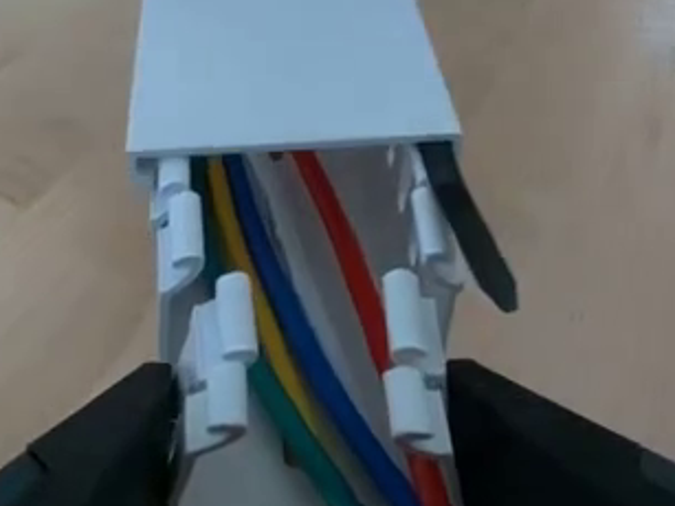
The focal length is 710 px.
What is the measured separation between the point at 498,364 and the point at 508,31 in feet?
0.368

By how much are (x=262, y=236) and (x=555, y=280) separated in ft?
0.231

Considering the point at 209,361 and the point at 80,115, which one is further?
the point at 80,115

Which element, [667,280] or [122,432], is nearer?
[122,432]

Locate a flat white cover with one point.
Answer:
[282,14]

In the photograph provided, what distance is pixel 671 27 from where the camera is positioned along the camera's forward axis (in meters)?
0.213

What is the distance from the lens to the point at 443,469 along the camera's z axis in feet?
0.323

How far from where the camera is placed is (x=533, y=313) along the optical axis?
0.472ft

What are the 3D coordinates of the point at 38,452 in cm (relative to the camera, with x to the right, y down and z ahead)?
(-3.1, 2.1, 7.1)

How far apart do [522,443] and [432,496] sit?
0.019 metres

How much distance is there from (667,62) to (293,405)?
152 millimetres

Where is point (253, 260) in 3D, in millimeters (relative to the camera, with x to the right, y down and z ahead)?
(-13, 1, 105)

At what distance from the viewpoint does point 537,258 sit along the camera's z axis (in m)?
0.154

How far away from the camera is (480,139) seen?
0.178 meters

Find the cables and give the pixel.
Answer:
[322, 370]

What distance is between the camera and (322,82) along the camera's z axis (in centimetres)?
10.6

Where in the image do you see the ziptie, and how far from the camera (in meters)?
[476, 238], 0.098 meters

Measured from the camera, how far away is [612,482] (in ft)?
0.236

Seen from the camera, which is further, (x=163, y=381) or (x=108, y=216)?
(x=108, y=216)

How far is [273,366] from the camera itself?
108 mm
